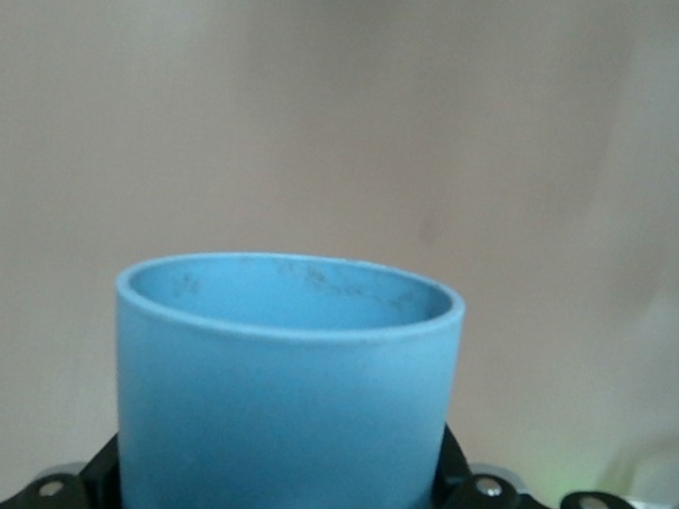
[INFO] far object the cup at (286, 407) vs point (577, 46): point (577, 46)
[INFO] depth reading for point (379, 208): 505 mm
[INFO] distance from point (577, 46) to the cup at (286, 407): 549 mm
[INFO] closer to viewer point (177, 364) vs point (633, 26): point (177, 364)
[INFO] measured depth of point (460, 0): 485 mm
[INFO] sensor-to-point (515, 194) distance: 535 mm
